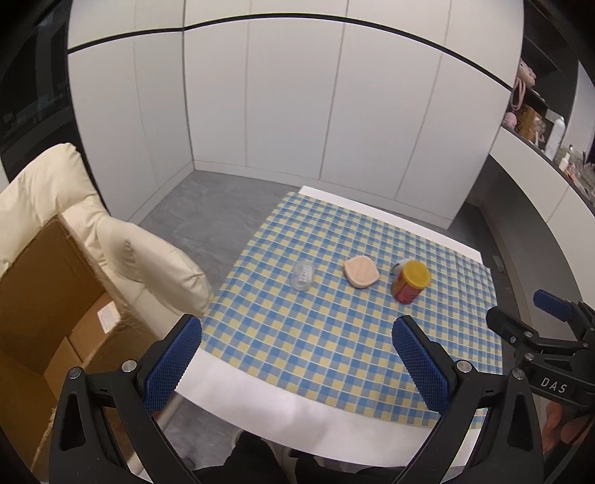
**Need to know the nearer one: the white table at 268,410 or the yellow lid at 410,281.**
the white table

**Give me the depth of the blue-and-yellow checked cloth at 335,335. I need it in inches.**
13 inches

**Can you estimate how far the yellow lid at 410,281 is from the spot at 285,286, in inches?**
8 inches

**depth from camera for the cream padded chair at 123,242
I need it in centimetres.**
33 centimetres

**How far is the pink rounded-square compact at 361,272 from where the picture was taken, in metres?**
0.40 metres

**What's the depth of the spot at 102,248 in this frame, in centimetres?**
37 centimetres

